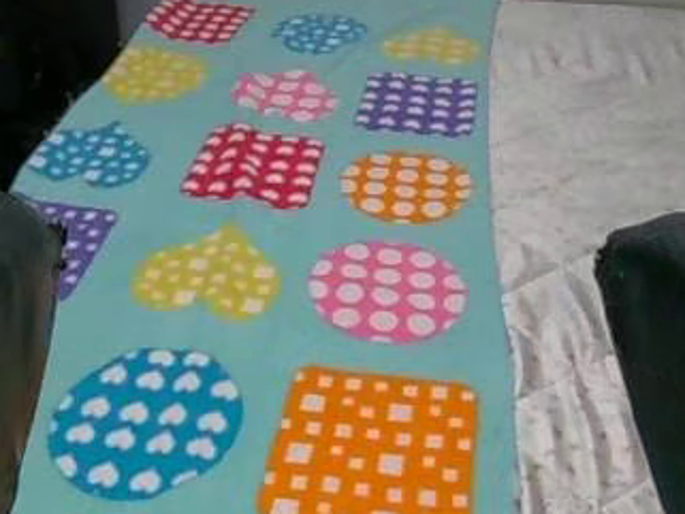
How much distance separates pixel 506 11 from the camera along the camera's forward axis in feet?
4.180

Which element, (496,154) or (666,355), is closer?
(666,355)

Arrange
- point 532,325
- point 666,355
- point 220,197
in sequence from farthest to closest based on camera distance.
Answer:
point 220,197 > point 532,325 > point 666,355

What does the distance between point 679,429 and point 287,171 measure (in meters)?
0.809

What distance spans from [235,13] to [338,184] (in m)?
0.441

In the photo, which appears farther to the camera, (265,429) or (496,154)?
(496,154)

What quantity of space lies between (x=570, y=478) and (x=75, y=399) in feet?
1.139

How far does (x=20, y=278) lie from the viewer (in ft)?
0.272

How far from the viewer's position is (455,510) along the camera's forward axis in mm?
574

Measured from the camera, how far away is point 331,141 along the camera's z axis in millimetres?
938

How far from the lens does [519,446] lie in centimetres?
62.0

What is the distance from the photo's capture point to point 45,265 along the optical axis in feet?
0.305

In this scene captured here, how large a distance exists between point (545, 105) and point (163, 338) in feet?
1.866

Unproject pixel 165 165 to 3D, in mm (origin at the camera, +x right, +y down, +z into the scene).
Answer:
(-183, -94, 885)

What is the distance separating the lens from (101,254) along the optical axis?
2.520ft

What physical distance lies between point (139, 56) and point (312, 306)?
1.634 ft

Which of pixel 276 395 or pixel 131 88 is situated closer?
pixel 276 395

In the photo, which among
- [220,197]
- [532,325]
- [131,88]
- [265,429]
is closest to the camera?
[265,429]

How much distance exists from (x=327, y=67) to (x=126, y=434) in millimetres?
605

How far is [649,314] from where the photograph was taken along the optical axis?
3.76 inches

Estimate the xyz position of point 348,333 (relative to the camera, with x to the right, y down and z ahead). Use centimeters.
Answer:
(0.4, 6.1, 70.3)

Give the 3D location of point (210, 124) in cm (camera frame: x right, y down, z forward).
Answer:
(-14.7, -14.7, 95.4)

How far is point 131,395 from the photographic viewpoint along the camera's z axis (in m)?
0.637
